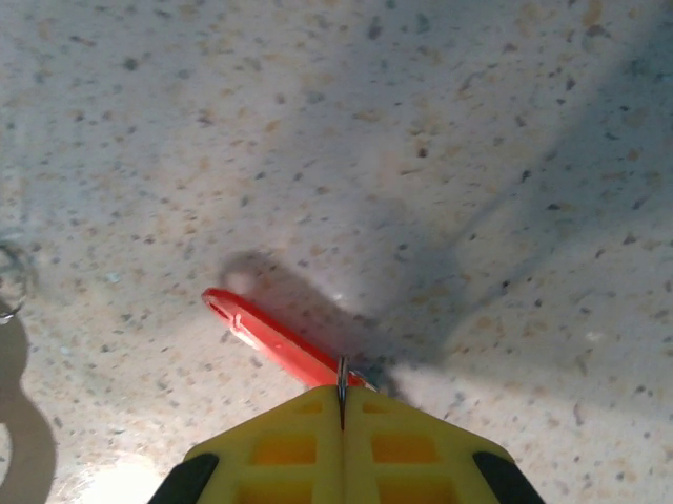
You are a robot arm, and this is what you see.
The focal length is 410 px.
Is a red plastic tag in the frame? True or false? True.
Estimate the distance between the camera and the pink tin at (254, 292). Pink tin not found.
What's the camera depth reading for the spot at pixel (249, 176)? ~103 mm.
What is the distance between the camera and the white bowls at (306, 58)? Not found.
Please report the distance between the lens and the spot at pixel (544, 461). ~105 mm.
